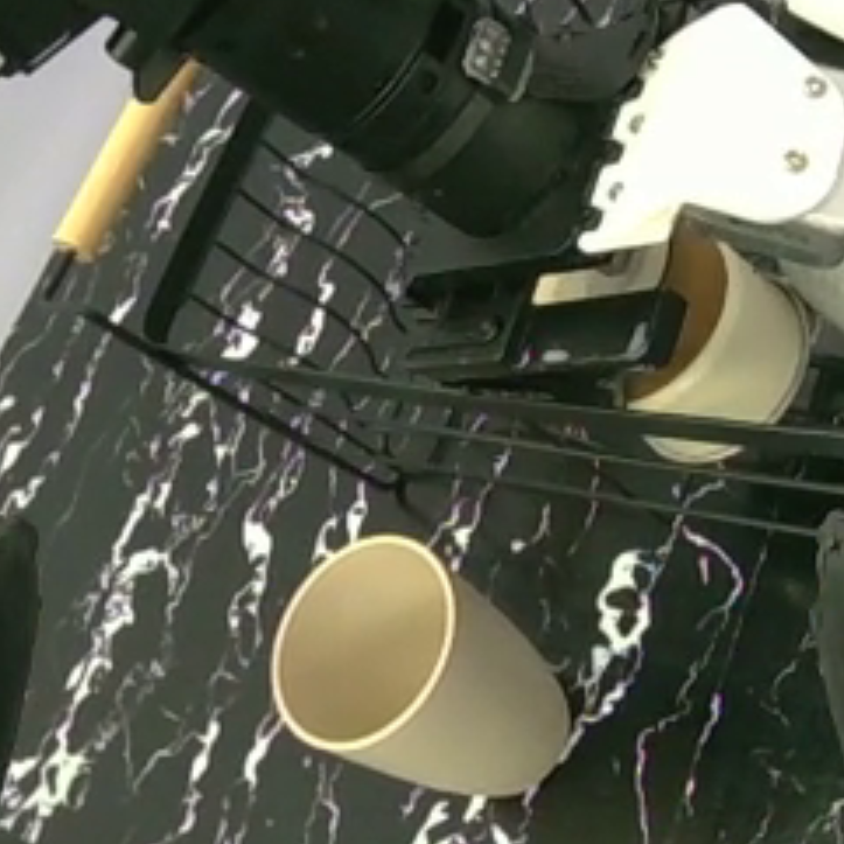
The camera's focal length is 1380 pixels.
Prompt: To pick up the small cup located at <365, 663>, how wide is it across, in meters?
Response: Probably around 0.071 meters.

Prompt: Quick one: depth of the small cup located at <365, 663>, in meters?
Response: Roughly 0.517 meters from the viewpoint.

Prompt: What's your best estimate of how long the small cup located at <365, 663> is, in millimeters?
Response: That's around 116 millimeters.

